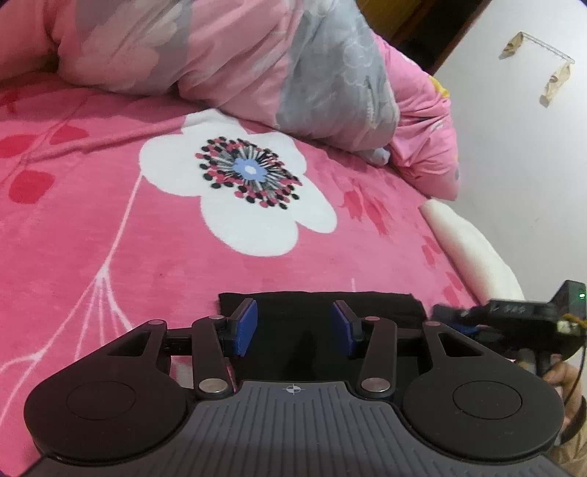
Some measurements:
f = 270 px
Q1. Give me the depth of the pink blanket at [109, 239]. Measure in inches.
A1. 6.4 inches

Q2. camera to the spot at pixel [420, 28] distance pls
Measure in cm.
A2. 177.7 centimeters

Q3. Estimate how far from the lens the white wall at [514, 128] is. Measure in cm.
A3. 104.0 centimeters

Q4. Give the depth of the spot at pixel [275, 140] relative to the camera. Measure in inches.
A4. 15.5 inches

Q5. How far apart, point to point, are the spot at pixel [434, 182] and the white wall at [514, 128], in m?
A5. 1.023 meters

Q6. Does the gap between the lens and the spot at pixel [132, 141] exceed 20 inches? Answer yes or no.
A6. no

